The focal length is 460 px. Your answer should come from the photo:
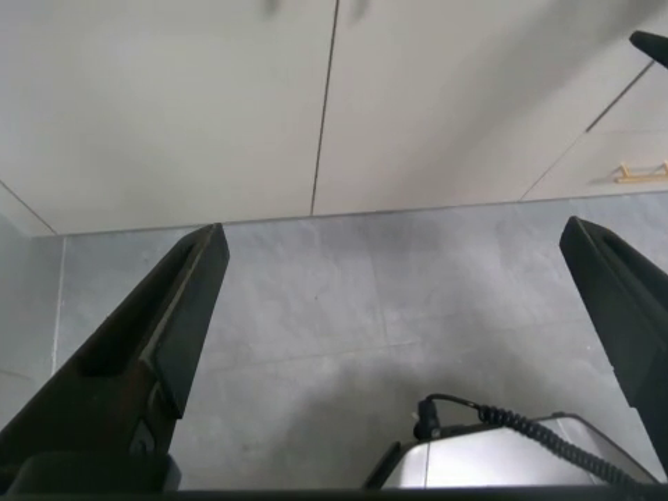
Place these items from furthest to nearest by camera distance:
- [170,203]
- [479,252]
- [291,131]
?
[479,252]
[170,203]
[291,131]

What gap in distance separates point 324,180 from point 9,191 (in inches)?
15.73

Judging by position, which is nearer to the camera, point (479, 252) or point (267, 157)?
point (267, 157)

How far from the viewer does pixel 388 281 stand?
0.855m

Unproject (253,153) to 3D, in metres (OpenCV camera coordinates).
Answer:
(-0.101, -0.122, 0.576)

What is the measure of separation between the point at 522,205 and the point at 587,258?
93.1 centimetres

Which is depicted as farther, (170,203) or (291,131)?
(170,203)

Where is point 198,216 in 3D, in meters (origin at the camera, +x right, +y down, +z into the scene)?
(-0.211, -0.053, 0.712)

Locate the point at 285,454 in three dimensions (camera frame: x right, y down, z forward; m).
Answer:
(-0.077, 0.328, 0.719)

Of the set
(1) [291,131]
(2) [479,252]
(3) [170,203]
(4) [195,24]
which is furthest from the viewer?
(2) [479,252]

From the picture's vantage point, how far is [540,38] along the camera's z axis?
45.9cm

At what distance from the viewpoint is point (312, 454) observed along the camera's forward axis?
0.723m

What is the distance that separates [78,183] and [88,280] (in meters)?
0.255

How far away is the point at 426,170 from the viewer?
0.680 meters

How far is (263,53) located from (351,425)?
581mm

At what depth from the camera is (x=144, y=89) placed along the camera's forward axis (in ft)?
1.485

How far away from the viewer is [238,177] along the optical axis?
62.1cm

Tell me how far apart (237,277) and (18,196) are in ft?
1.135

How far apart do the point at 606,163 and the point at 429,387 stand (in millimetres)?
495

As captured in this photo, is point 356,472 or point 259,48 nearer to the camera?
point 259,48

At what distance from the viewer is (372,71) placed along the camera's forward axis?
0.473 metres

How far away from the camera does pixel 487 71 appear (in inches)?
19.52

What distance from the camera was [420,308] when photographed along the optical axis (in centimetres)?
84.0
